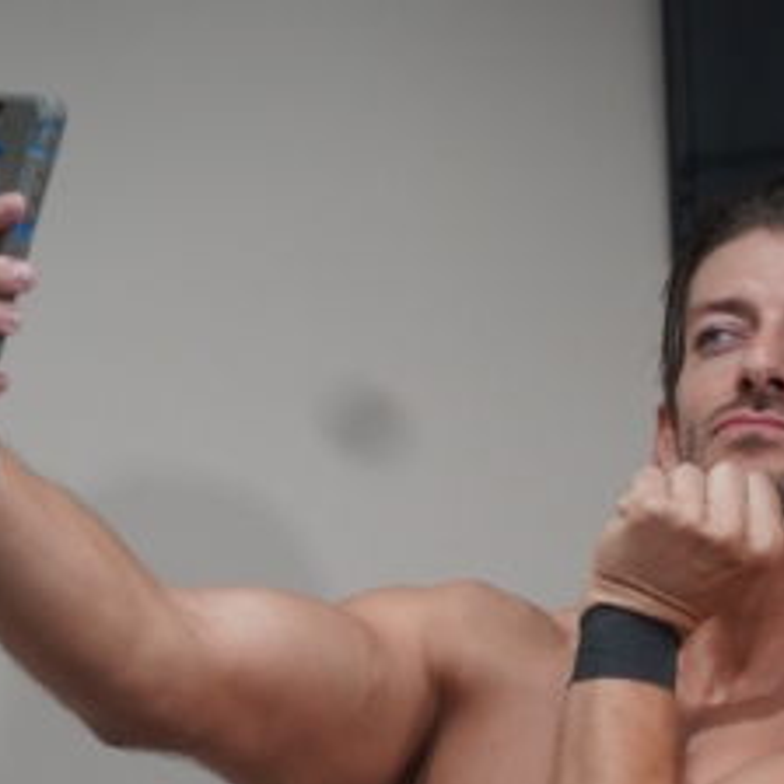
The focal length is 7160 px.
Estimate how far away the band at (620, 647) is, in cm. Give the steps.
Edge pixels: (577, 640), (678, 655)
Physical size ≈ 5.8 cm
Size in pixels = √((678 - 577)² + (655 - 640)²) = 102 px
Distance from the camera = focal length · physical size / size in pixels = 7160 · 5.8 / 102 = 407.1 cm
